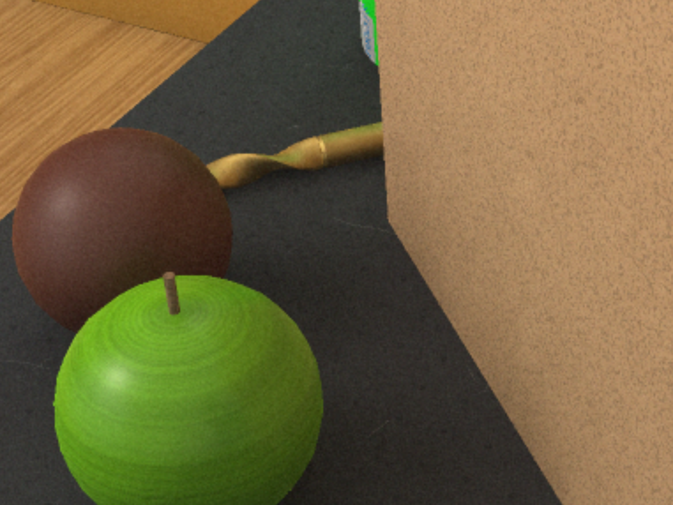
distance from camera to the ball at pixel column 117, row 221?
About 40.8 centimeters.

At what distance from the camera does pixel column 670, row 129 appear?
About 27.7 centimeters.

Would you say pixel column 2, row 253 sits under 90 centimeters away from the camera? True or false?
True.

Note to self: check how much farther pixel column 188, row 205 is from the camera than pixel column 126, row 421.
About 6.2 centimeters.

